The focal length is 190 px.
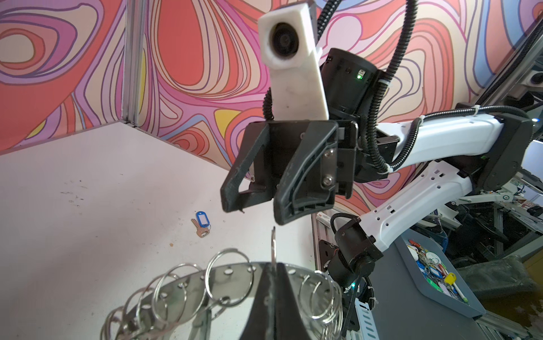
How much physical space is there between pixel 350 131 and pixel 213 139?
62.0 centimetres

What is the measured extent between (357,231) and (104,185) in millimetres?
561

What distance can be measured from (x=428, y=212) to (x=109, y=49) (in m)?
0.890

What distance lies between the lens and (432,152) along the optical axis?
287 millimetres

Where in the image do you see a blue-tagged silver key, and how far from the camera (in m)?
(201,225), 0.436 m

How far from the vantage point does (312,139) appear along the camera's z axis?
13.4 centimetres

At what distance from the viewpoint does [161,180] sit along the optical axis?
500mm

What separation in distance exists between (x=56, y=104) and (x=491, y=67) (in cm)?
114.6

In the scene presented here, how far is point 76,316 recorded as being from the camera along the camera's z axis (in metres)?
0.248

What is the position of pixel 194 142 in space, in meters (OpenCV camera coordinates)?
(-0.299, -0.086, 0.720)

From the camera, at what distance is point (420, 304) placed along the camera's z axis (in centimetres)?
50.9

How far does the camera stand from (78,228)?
0.333 m

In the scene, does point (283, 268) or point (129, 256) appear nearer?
point (283, 268)

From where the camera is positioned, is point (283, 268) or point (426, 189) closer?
point (283, 268)

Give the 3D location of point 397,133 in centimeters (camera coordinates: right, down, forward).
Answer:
(17.8, -4.4, 27.3)

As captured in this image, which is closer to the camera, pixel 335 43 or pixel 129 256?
pixel 129 256

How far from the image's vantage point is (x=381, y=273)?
0.543 m

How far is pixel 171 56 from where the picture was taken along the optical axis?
611 millimetres
